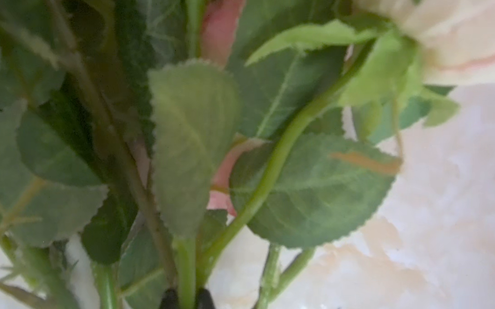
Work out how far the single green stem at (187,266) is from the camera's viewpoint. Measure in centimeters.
8.4cm.
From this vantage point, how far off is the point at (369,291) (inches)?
6.5in.
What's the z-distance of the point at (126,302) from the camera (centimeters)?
12.6cm.
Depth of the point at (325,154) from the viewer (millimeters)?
90mm.
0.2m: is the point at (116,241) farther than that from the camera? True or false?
False.
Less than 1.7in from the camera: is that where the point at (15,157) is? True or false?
False.
